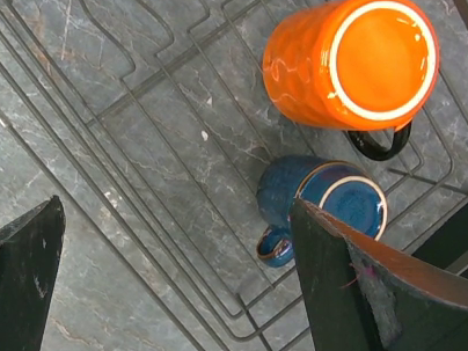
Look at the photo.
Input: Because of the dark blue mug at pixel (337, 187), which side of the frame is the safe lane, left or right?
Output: left
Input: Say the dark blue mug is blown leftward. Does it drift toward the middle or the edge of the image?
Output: the middle
